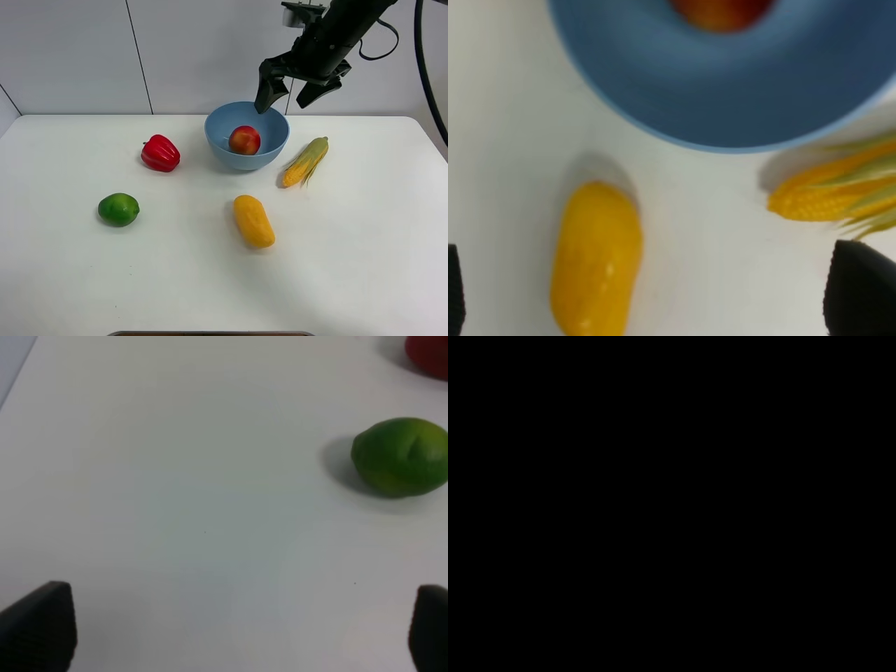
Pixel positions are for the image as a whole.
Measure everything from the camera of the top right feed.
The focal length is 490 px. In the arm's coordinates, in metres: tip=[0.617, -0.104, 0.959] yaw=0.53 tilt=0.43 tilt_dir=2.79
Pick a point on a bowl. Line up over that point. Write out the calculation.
Bowl: at (701, 89)
Spot straight below the gripper: (732, 180)
Offset right in the image ≈ -0.020 m
Offset up in the image ≈ 0.061 m
Image right, in the arm's axes = (cos(yaw), sin(yaw)) = (cos(0.53), sin(0.53)) = (0.863, 0.506)
Image up, in the arm's axes = (-sin(yaw), cos(yaw)) = (-0.506, 0.863)
Move = offset right * image right + offset up * image up = -0.020 * (0.863, 0.506) + 0.061 * (-0.506, 0.863) = (-0.048, 0.043) m
New position = tip + move = (0.617, -0.104) + (-0.048, 0.043) = (0.569, -0.061) m
Length of the move = sqrt((-0.048)^2 + 0.043^2) = 0.064 m
Already lined up (within 0.02 m)? 0.064 >= 0.02, so no
